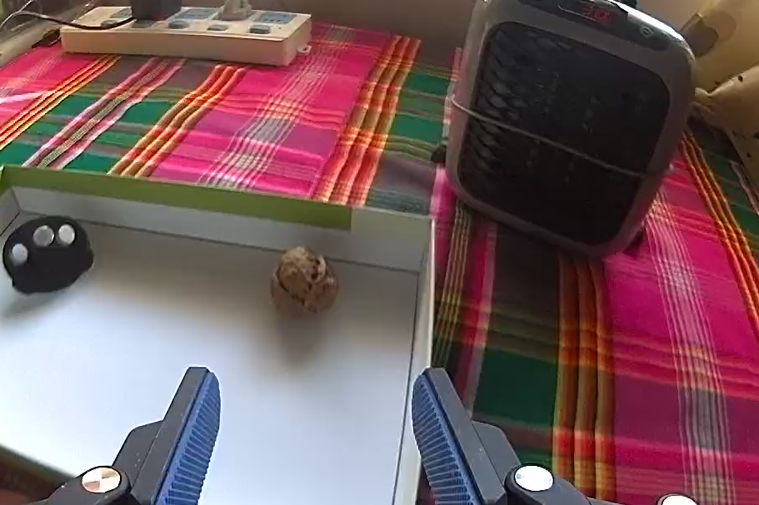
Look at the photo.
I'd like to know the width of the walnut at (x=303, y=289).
0.028 meters wide.
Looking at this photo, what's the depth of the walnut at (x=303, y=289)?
That's 0.211 meters.
